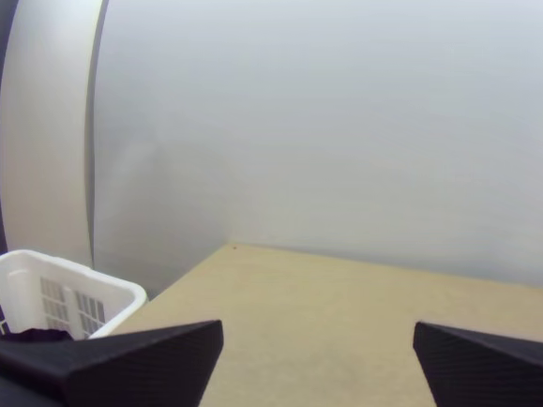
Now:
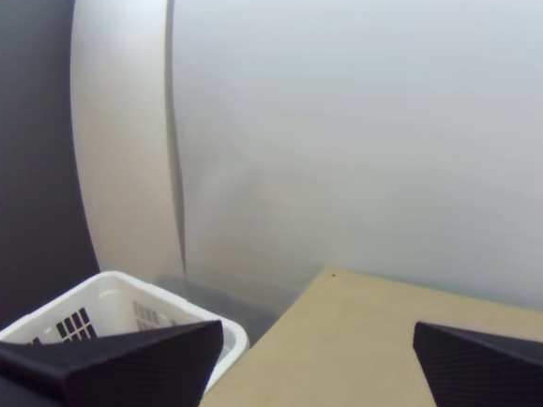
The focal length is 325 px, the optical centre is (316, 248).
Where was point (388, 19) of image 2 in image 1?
[299, 3]
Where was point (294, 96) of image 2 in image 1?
[206, 73]
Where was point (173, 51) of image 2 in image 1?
[103, 36]
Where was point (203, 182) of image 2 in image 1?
[115, 162]
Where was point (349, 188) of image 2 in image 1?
[252, 157]
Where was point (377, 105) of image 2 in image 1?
[281, 78]
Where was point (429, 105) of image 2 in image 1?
[330, 77]
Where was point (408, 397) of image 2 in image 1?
[314, 337]
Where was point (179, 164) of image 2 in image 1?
[94, 146]
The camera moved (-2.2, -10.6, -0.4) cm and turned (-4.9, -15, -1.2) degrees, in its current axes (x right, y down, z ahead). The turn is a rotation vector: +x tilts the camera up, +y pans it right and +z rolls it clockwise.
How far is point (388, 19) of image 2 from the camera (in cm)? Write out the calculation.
In image 1: (299, 3)
Lens distortion: too large to triangulate
Depth by eye ≈ 40.8 cm
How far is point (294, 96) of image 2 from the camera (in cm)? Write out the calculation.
In image 1: (206, 73)
Lens distortion: too large to triangulate
Depth by eye ≈ 51.8 cm
